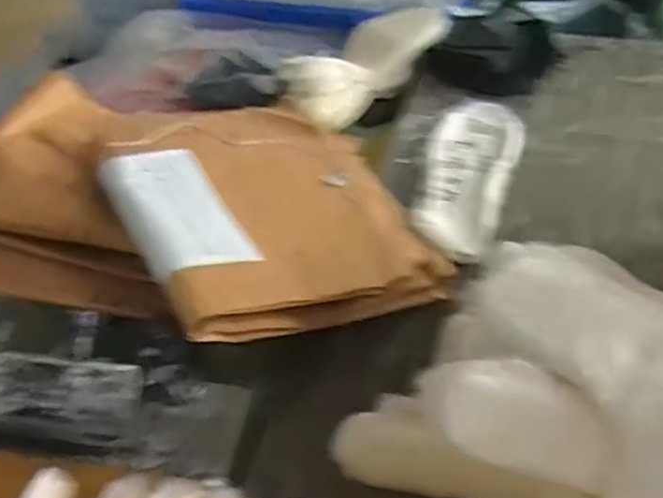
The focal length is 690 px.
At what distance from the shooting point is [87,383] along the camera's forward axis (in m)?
0.564

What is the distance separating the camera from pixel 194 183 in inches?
27.97

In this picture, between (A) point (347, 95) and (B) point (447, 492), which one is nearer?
(B) point (447, 492)

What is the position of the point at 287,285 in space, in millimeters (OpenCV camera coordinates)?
(-39, 32, 611)

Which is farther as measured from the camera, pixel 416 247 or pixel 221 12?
pixel 221 12

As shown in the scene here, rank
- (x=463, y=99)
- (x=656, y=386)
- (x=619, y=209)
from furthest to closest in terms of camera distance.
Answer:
1. (x=463, y=99)
2. (x=619, y=209)
3. (x=656, y=386)

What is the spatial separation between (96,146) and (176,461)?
368 millimetres

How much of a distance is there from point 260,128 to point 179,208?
21.0 centimetres

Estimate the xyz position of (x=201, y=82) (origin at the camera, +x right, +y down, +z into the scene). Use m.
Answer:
(-0.194, -0.248, 1.018)

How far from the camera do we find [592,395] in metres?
0.416

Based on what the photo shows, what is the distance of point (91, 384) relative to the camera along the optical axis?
570 mm

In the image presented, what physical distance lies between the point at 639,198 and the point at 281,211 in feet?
1.334

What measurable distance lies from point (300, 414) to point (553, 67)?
660 millimetres

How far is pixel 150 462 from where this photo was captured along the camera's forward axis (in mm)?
612

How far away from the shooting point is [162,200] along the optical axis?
676mm

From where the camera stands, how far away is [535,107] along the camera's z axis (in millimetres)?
886

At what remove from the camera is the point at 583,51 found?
1023mm

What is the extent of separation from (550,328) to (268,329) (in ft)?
0.827

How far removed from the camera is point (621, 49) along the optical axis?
1.024 metres

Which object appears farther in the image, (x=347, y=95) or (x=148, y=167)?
(x=347, y=95)

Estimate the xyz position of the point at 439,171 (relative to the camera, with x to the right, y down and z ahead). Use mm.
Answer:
(129, -93, 825)

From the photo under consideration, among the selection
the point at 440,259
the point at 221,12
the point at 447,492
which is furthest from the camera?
the point at 221,12

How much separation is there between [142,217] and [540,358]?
39.6 centimetres
